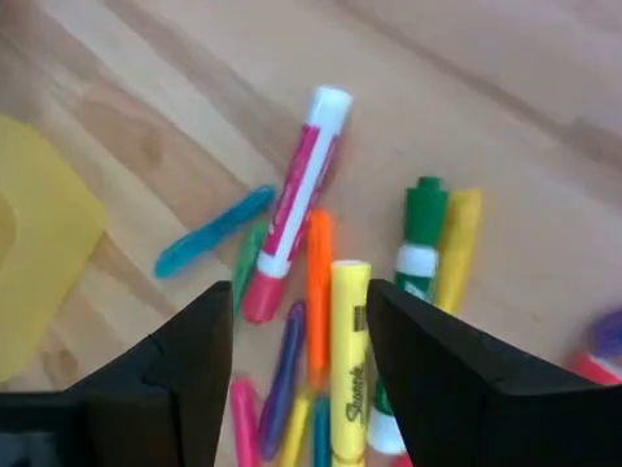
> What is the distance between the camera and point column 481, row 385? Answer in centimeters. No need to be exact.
7 cm
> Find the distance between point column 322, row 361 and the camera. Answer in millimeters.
213 mm
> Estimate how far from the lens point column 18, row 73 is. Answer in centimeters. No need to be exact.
28 cm
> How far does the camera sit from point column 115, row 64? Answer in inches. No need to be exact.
10 in
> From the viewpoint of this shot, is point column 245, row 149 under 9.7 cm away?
no
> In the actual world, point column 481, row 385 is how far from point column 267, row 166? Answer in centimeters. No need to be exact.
17 cm
